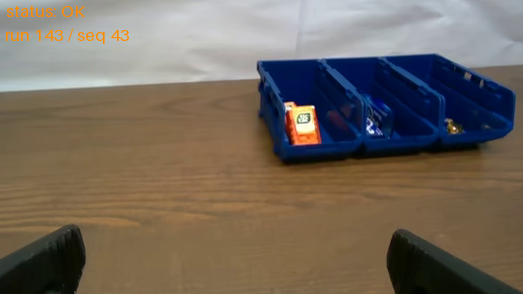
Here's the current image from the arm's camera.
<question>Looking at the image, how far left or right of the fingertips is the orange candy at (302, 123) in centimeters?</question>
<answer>Right by 7.4 centimeters</answer>
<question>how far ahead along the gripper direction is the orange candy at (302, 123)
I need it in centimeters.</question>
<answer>29.7 centimeters</answer>
